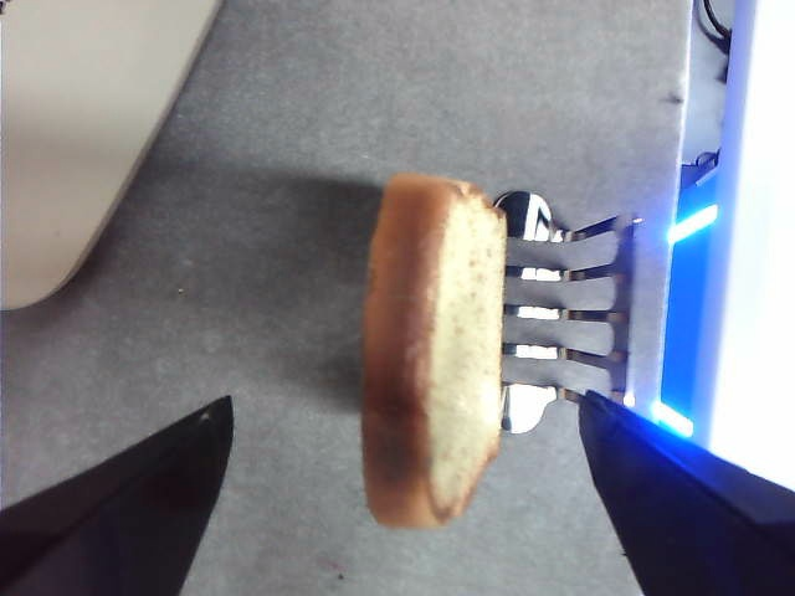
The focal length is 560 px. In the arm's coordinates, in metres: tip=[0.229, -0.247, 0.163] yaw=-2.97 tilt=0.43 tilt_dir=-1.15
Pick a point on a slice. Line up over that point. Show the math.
Slice: at (429, 354)
Going straight down, the gripper lands at: (444, 376)
Error right in the image ≈ 0.002 m
Error up in the image ≈ 0.016 m
Image right, in the arm's axes = (cos(yaw), sin(yaw)) = (cos(-2.97), sin(-2.97)) = (-0.985, -0.171)
Image up, in the arm's axes = (-sin(yaw), cos(yaw)) = (0.171, -0.985)
Move = error right × image right + error up × image up = 0.002 × (-0.985, -0.171) + 0.016 × (0.171, -0.985) = (0.001, -0.016) m
Goal = tip + move = (0.229, -0.247) + (0.001, -0.016) = (0.230, -0.263) m
Length of the move = √(0.001² + (-0.016)²) = 0.016 m
Lined up to begin with (within 0.02 m)? 0.016 < 0.02, so yes
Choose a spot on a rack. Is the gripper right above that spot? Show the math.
Rack: at (572, 312)
Going straight down, the gripper lands at: (444, 376)
Error right in the image ≈ 0.061 m
Error up in the image ≈ 0.031 m
Image right, in the arm's axes = (cos(yaw), sin(yaw)) = (cos(-2.97), sin(-2.97)) = (-0.985, -0.171)
Image up, in the arm's axes = (-sin(yaw), cos(yaw)) = (0.171, -0.985)
Move = error right × image right + error up × image up = 0.061 × (-0.985, -0.171) + 0.031 × (0.171, -0.985) = (-0.055, -0.041) m
Goal = tip + move = (0.229, -0.247) + (-0.055, -0.041) = (0.174, -0.288) m
Length of the move = √((-0.055)² + (-0.041)²) = 0.069 m
Lined up (within 0.02 m)? 0.069 ≥ 0.02, so no
